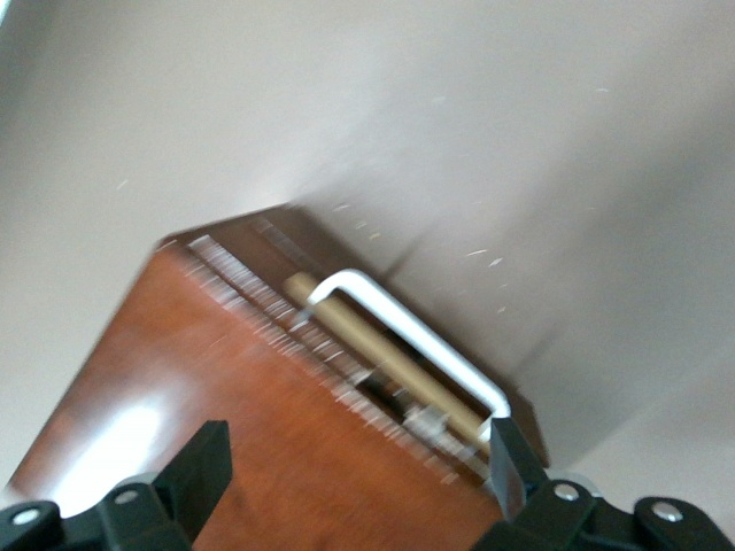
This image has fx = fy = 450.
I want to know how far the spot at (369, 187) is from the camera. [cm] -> Approximately 44.7 centimeters.
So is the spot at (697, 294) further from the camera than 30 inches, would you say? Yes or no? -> No
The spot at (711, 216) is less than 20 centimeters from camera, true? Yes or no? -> No
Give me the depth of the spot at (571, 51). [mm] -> Estimated at 386 millimeters.
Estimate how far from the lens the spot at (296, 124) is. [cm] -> The spot at (296, 124) sits about 44.2 centimeters away.
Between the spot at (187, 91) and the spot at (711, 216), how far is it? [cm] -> The distance is about 51.8 centimeters.
